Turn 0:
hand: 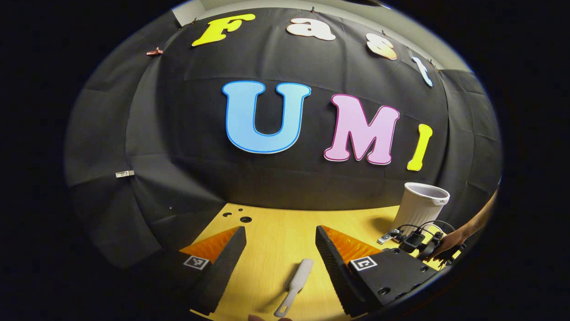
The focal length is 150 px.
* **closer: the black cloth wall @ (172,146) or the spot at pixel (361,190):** the black cloth wall @ (172,146)
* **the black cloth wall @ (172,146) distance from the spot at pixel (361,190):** 0.896 m
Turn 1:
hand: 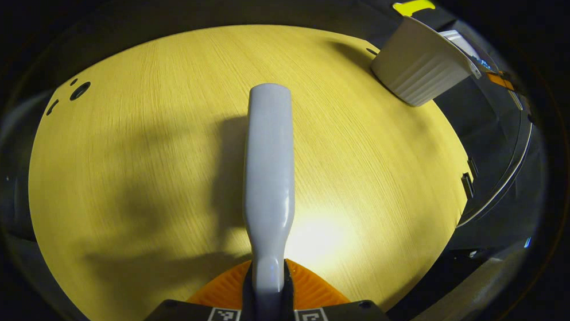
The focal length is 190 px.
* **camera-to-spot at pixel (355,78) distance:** 0.309 m
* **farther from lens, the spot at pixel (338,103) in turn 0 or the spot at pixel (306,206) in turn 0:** the spot at pixel (306,206) in turn 0
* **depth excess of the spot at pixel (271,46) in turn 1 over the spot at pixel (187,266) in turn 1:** 0.161 m
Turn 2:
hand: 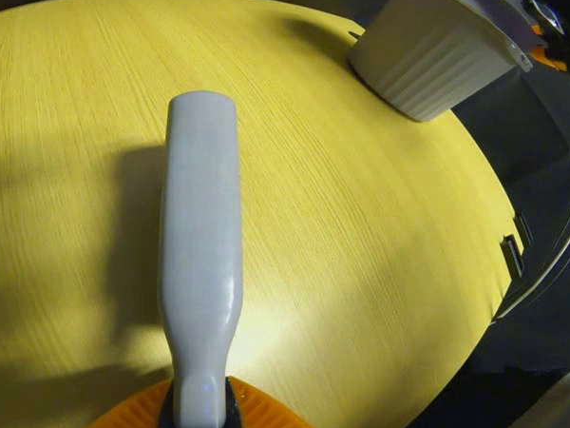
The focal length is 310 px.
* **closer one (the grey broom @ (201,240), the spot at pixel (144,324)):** the grey broom @ (201,240)
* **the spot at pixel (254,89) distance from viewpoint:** 0.254 m
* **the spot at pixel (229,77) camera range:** 0.247 m
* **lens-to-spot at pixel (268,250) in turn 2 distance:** 0.189 m
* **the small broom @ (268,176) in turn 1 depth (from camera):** 0.101 m
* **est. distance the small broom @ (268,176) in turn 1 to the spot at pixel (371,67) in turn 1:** 0.428 m
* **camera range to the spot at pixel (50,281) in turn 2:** 0.120 m
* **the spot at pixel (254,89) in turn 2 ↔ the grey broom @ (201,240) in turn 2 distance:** 0.202 m
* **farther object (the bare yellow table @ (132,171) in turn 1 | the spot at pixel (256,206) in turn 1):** the bare yellow table @ (132,171) in turn 1
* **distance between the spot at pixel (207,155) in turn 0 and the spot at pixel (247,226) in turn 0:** 0.358 m
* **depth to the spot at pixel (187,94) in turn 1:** 0.199 m
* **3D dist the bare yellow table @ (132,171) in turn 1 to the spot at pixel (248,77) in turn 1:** 0.202 m
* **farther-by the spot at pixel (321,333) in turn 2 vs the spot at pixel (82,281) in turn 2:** 0.056 m
